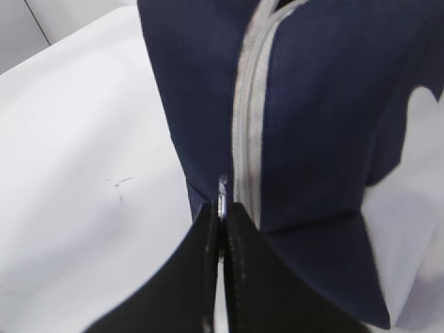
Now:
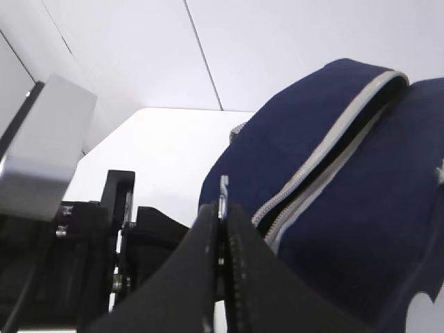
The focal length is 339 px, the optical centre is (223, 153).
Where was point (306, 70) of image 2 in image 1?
out of view
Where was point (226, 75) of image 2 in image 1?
out of view
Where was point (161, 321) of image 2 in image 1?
on the gripper
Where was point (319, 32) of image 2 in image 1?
out of view
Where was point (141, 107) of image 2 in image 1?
[118, 9]
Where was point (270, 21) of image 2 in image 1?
out of view
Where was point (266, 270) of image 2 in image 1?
on the gripper
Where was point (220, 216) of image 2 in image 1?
on the gripper
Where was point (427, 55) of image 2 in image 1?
out of view
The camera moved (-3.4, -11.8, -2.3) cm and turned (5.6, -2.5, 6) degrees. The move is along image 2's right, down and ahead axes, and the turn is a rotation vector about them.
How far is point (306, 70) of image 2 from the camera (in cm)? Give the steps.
In image 1: out of view, so can't triangulate
Depth ≈ 58.0 cm
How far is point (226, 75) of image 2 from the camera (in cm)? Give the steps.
In image 1: out of view, so can't triangulate
Depth ≈ 67.5 cm
